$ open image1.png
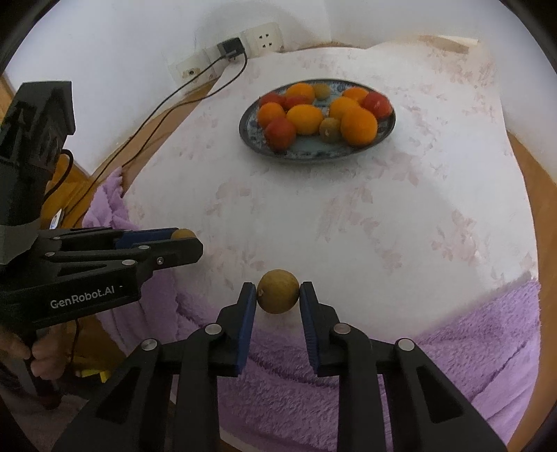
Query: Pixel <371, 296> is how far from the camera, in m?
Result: 0.129 metres
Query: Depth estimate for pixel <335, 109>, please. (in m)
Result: 0.181 metres
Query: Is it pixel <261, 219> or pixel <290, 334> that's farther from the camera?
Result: pixel <261, 219>
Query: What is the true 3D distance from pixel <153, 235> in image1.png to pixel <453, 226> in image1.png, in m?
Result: 0.241 metres
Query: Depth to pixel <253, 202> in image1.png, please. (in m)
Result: 0.189 metres
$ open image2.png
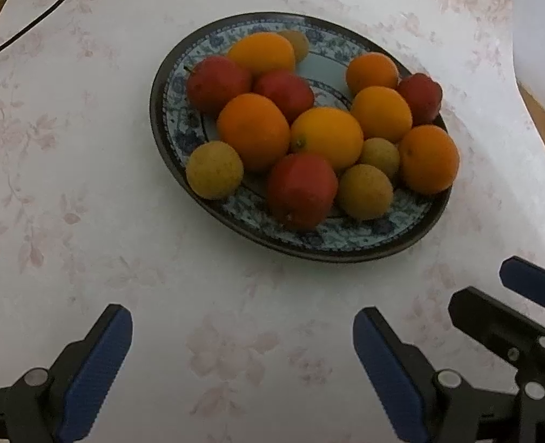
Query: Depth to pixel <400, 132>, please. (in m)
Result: 0.163 metres
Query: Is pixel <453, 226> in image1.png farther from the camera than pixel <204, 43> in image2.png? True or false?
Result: false
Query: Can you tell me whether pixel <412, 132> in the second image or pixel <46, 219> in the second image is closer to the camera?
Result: pixel <46, 219> in the second image
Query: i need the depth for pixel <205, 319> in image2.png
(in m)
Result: 0.134 metres
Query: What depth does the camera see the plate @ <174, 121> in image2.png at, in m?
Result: 0.155 metres
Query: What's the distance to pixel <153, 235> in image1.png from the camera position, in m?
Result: 0.148 metres
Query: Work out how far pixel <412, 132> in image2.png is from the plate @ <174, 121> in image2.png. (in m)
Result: 0.122 metres
